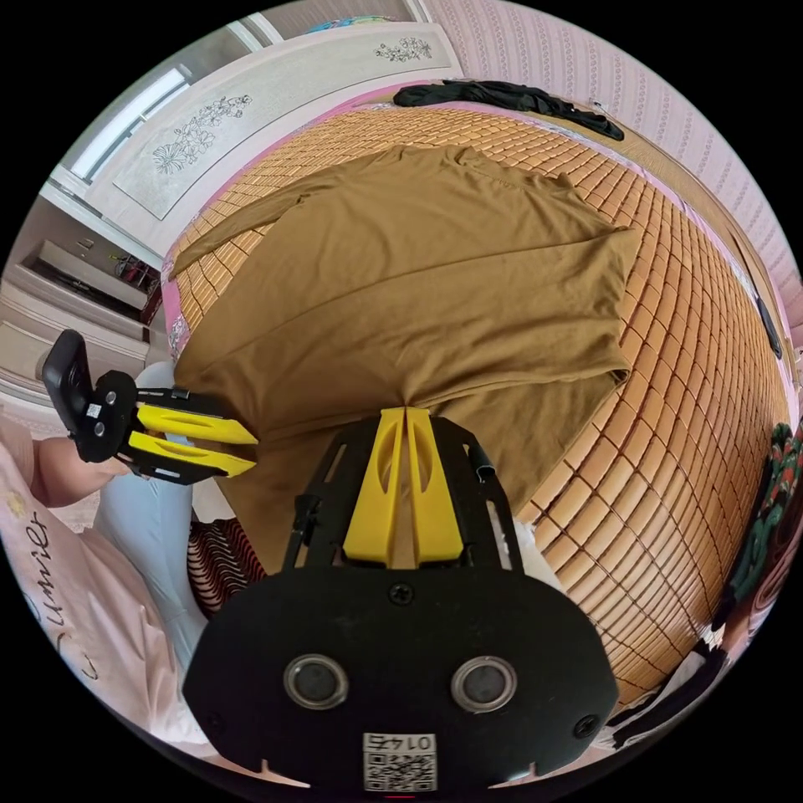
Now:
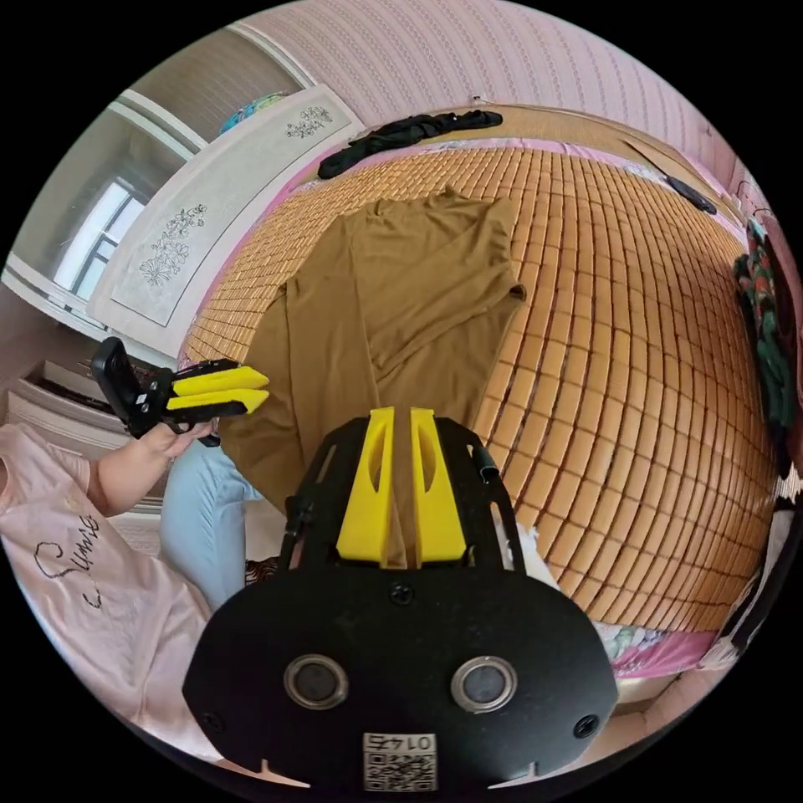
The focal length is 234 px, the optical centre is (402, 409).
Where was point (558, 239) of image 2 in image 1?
[668, 318]
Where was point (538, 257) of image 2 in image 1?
[644, 329]
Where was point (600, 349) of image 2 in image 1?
[658, 486]
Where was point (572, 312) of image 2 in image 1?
[655, 427]
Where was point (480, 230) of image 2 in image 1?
[595, 254]
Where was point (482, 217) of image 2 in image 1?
[600, 239]
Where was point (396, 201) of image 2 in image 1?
[487, 157]
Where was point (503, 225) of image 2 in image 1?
[623, 264]
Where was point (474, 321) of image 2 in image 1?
[554, 389]
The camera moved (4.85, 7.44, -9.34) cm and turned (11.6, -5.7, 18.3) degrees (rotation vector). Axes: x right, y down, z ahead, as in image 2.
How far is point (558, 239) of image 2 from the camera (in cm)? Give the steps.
Match in image 1: (668, 318)
Lens distortion: too large to triangulate
Estimated depth ≈ 23.3 cm
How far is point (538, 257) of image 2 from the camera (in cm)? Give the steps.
Match in image 1: (644, 329)
Lens distortion: too large to triangulate
Estimated depth ≈ 24.3 cm
